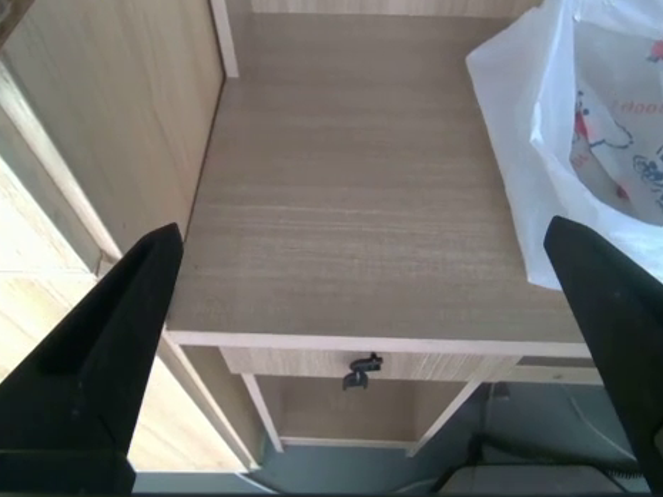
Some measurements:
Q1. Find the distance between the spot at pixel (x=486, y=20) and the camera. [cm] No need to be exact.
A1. Depth: 63 cm.

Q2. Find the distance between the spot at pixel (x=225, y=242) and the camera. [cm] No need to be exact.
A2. Depth: 42 cm.

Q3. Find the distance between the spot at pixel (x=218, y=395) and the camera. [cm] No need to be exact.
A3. Depth: 56 cm.

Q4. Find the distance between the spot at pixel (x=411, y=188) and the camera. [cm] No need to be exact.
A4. Depth: 46 cm.

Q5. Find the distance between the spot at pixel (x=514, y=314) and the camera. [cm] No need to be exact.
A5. Depth: 39 cm.

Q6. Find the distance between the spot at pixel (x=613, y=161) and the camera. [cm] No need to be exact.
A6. Depth: 48 cm.

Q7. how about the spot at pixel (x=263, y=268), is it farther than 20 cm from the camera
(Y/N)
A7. Y

